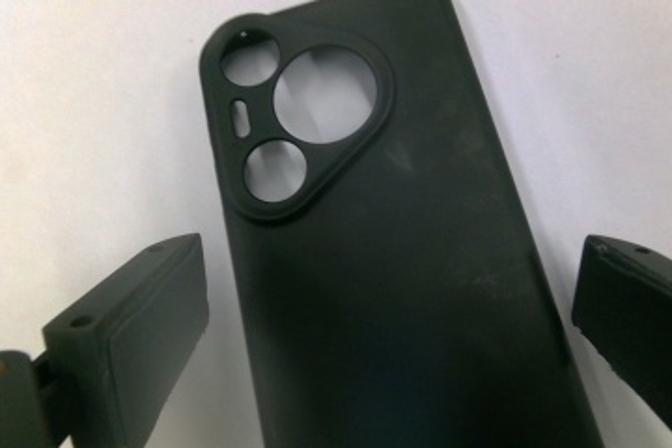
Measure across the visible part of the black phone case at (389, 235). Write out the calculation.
Actual size ~ 7.5 cm
Opposite edges: (235, 263), (521, 212)
Apparent size = sqrt((521 - 235)**2 + (263 - 212)**2) = 291 px
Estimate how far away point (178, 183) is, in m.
0.125
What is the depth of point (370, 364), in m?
0.088
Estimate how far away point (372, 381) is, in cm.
8.7
